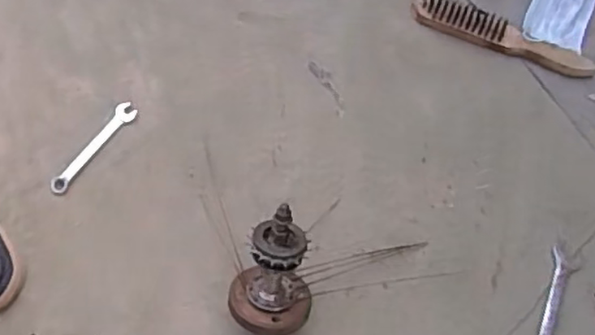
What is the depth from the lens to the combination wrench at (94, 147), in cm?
79.7
